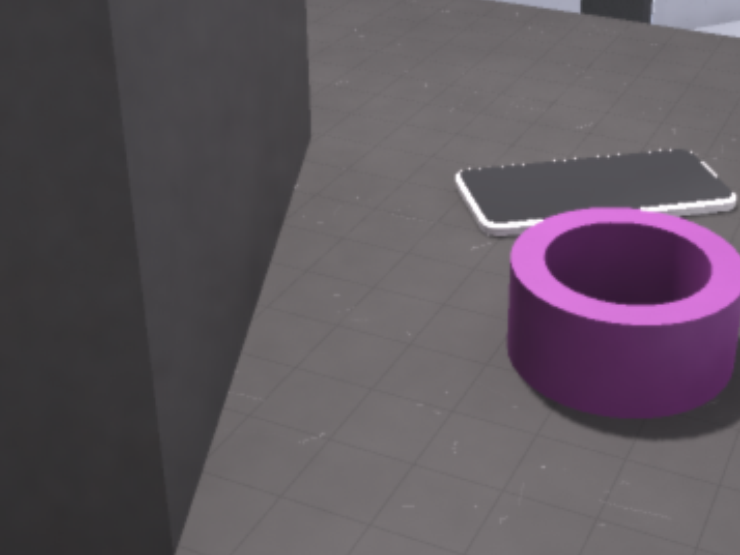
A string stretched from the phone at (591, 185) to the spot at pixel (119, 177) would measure 0.380 m.
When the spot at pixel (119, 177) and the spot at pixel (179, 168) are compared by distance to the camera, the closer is the spot at pixel (119, 177).
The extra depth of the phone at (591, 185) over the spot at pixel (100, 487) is 0.255 m.
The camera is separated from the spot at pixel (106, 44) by 0.355 m.
